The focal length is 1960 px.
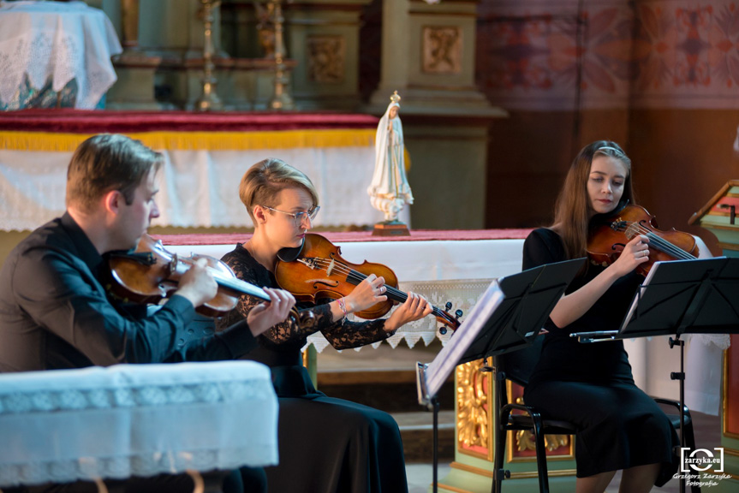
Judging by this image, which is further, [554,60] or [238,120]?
[554,60]

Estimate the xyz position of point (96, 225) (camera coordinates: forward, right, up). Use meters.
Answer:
(4.31, -0.60, 0.05)

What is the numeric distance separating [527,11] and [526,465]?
26.7ft

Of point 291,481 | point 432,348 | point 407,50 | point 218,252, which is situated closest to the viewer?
point 291,481

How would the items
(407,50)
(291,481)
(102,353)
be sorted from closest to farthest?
(102,353) → (291,481) → (407,50)

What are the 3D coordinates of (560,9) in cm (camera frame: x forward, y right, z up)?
(1509, 147, 182)

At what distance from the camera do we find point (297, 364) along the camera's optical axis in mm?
5832

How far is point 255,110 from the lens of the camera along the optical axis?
12.2m

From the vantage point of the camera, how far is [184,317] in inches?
171

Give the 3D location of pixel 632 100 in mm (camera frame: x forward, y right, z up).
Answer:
(15133, 2026, 1125)

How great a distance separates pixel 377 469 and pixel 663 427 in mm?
1084

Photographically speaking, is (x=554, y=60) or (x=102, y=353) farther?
(x=554, y=60)

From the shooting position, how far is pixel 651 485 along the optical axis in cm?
617

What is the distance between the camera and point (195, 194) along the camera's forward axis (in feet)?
35.0

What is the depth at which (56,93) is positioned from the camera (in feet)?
37.3

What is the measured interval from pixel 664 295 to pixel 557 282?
0.34 meters

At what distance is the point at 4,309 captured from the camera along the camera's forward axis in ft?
13.8

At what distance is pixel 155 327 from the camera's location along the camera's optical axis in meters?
4.22

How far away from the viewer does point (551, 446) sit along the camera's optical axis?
749 cm

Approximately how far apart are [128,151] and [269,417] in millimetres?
924

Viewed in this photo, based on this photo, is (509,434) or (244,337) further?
(509,434)

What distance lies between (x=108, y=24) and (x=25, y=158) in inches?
65.6

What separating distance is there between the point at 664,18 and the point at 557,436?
736 centimetres
